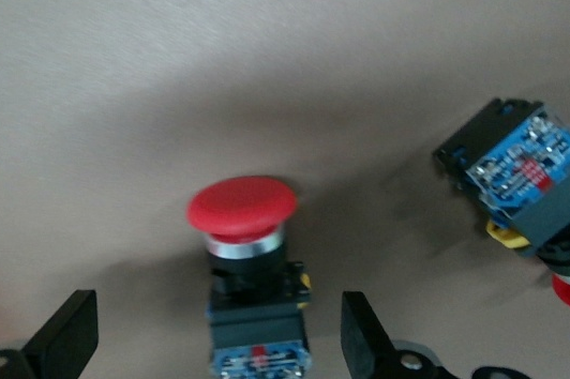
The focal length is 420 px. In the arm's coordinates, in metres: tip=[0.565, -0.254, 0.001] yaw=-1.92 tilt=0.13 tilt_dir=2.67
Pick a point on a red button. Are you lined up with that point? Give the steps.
Red button: pixel (243, 209)
Spot straight below the gripper: (220, 300)
Offset right in the image ≈ 0.011 m
Offset up in the image ≈ 0.041 m
Image right, in the arm's axes = (cos(yaw), sin(yaw)) = (cos(-1.92), sin(-1.92)) = (-0.342, -0.940)
Image up, in the arm's axes = (-sin(yaw), cos(yaw)) = (0.940, -0.342)
Move = offset right × image right + offset up × image up = 0.011 × (-0.342, -0.940) + 0.041 × (0.940, -0.342) = (0.035, -0.024) m
New position = tip + move = (0.565, -0.254) + (0.035, -0.024) = (0.600, -0.278) m
Distance to move = √(0.035² + (-0.024)²) = 0.042 m
Lined up (within 0.02 m)? 0.042 ≥ 0.02, so no
